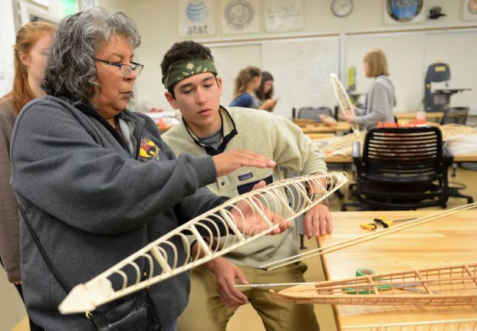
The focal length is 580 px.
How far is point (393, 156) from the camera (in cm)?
336.1
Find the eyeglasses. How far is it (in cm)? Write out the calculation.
Position in the image: (125, 67)
Edges: (95, 59), (142, 70)
Span in the image = √((142 − 95)² + (70 − 59)²) = 48 px
Real span ≈ 13.1 cm
Distance from the camera = focal length × real span ÷ span in the image = 580 × 13.1 ÷ 48 = 158.3 cm
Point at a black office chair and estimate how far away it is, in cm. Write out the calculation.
Position in the image: (401, 169)
Edges: (356, 181), (451, 157)
Span in the image = √((451 − 356)² + (181 − 157)²) = 98 px
Real span ≈ 57.6 cm
Distance from the camera = focal length × real span ÷ span in the image = 580 × 57.6 ÷ 98 = 340.9 cm
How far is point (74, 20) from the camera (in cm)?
155.1
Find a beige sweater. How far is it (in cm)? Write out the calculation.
Position in the image: (264, 144)
Edges: (243, 109), (278, 257)
Span in the image = √((278 − 243)² + (257 − 109)²) = 152 px
Real span ≈ 60.1 cm
Distance from the camera = focal length × real span ÷ span in the image = 580 × 60.1 ÷ 152 = 229.3 cm
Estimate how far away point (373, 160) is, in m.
3.446
